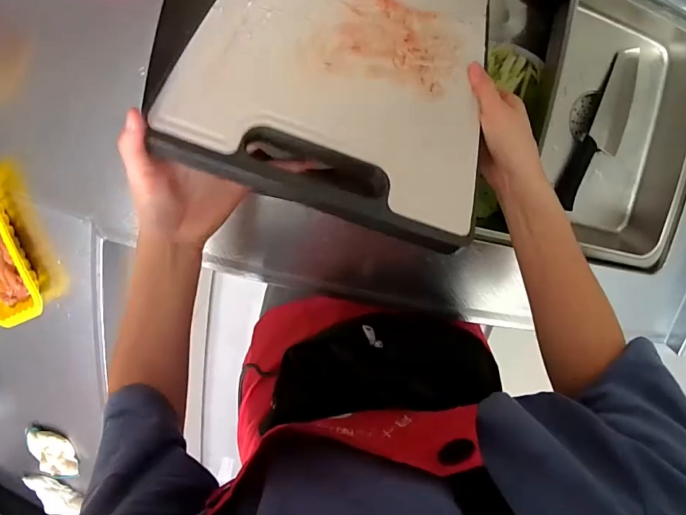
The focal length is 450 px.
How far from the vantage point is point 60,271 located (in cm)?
54.0

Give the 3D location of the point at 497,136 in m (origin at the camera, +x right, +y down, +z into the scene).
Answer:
(0.133, -0.102, 0.356)

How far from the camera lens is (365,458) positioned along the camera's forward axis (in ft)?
0.913

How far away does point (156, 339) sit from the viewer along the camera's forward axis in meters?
0.356

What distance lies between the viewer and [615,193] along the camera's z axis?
22.82 inches

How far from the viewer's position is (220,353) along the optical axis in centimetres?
150.8

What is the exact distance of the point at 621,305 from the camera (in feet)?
2.059

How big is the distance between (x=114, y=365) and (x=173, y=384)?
2.29 inches

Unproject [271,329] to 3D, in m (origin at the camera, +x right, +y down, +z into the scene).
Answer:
(-0.109, 0.110, 0.665)

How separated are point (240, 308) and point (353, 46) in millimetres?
1222

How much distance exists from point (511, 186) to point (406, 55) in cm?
15.0

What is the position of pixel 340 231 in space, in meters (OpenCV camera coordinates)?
(-0.004, -0.033, 0.581)

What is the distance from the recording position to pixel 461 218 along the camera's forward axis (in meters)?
0.337

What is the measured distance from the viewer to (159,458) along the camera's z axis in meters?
0.301

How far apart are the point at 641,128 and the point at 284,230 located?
55.0cm

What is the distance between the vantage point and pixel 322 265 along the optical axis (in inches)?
23.15

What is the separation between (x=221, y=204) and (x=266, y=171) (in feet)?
0.173
